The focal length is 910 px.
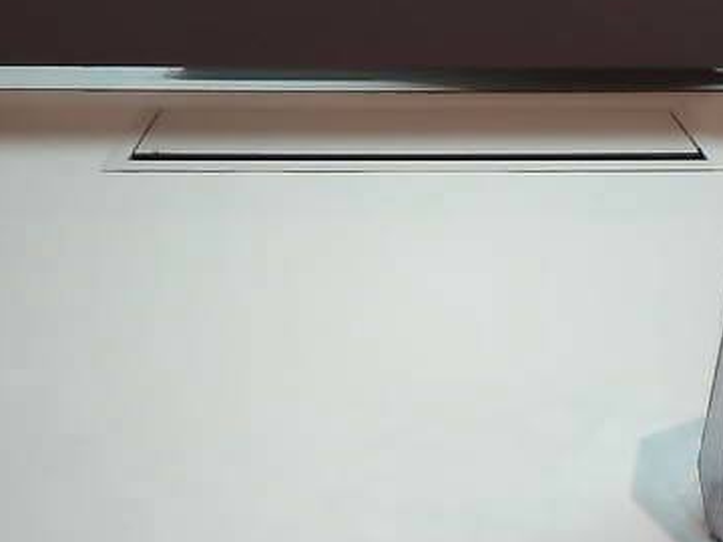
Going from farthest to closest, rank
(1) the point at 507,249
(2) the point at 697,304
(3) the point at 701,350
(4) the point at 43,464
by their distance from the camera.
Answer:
1. (1) the point at 507,249
2. (2) the point at 697,304
3. (3) the point at 701,350
4. (4) the point at 43,464

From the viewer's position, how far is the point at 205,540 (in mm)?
311

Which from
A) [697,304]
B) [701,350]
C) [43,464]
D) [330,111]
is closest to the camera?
[43,464]

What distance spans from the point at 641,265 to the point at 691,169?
137mm

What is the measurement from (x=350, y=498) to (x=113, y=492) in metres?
0.085

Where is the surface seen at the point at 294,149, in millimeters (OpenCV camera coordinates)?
(-44, -81, 613)

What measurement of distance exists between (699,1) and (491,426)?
1.421 ft

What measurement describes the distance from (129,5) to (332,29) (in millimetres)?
145

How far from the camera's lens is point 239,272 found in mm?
472

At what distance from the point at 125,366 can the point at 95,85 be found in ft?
1.207

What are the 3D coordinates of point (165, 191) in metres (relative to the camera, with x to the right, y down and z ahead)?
(-0.117, -0.048, 0.560)

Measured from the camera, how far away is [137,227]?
52.0 cm

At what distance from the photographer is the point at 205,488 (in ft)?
1.094

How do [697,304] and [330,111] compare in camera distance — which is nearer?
[697,304]

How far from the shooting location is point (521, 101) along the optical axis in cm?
68.9

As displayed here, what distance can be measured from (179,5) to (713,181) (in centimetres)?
39.3

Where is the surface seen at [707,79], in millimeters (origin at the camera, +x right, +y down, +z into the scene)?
(278, -154, 719)

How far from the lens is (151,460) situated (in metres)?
0.348

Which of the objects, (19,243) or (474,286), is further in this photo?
(19,243)

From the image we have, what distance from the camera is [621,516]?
1.023 feet

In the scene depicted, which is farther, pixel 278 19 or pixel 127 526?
pixel 278 19

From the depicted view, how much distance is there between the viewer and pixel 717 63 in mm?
673

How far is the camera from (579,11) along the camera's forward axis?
658 mm
